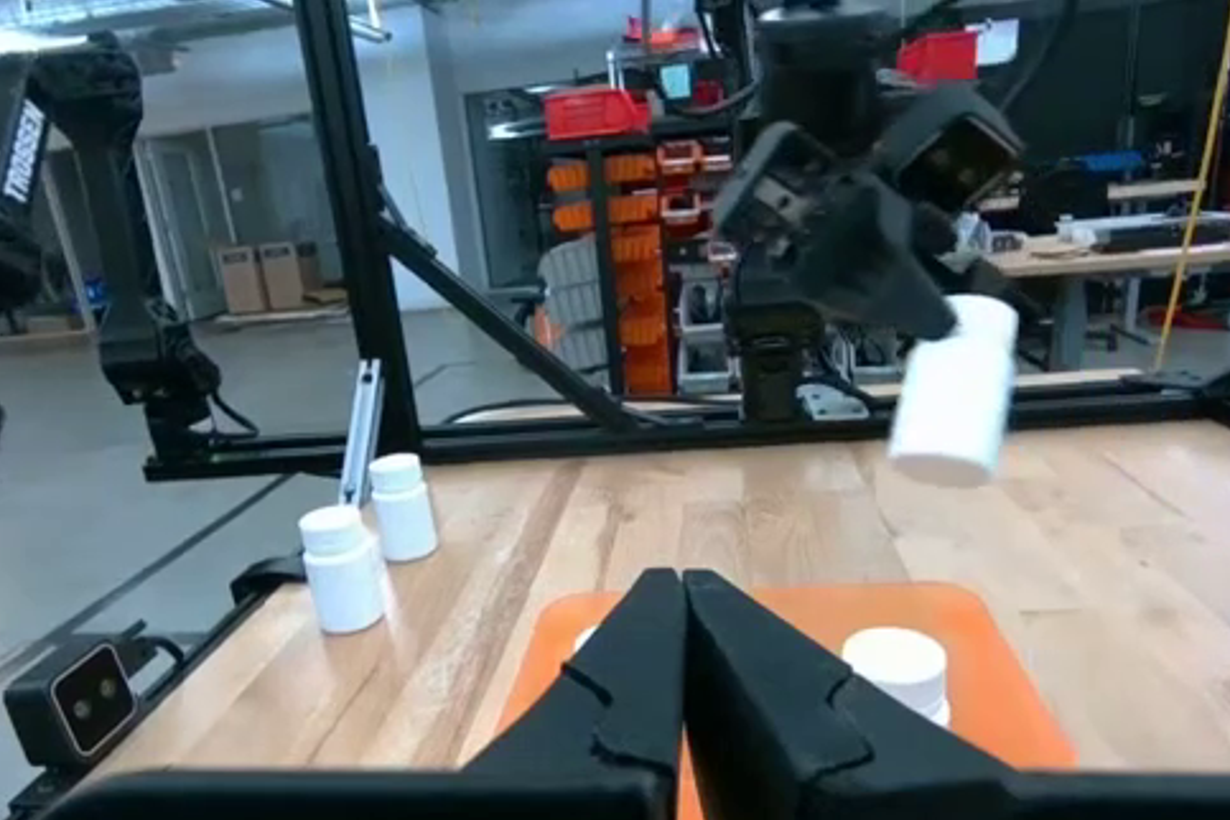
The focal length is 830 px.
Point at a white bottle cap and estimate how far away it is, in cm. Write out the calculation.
Location: (887, 655)
Edges: (859, 634), (945, 688)
Apparent size = √((945 − 859)² + (688 − 634)²) = 102 px
True size ≈ 3.6 cm
Depth = focal length × true size / apparent size = 830 × 3.6 / 102 = 29.3 cm
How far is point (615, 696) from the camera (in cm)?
6.8
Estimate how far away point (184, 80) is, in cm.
449.5
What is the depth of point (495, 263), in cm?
481.4
